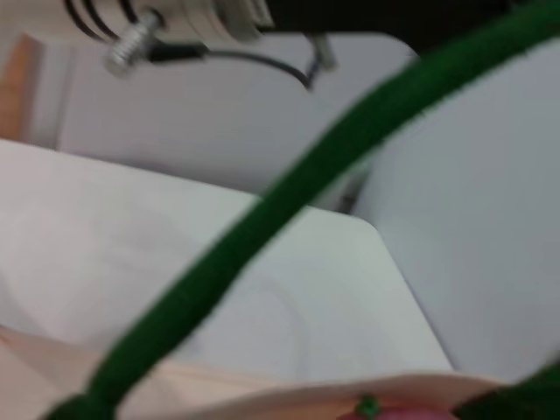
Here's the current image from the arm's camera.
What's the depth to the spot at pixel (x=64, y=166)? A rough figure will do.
59 centimetres
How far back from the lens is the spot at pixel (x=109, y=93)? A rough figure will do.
60 centimetres
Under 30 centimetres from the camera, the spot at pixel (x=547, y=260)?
nope
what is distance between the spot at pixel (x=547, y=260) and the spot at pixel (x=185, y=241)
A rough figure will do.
33 centimetres
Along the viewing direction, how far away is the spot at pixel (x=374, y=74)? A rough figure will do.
65 centimetres
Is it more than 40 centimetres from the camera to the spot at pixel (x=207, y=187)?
yep
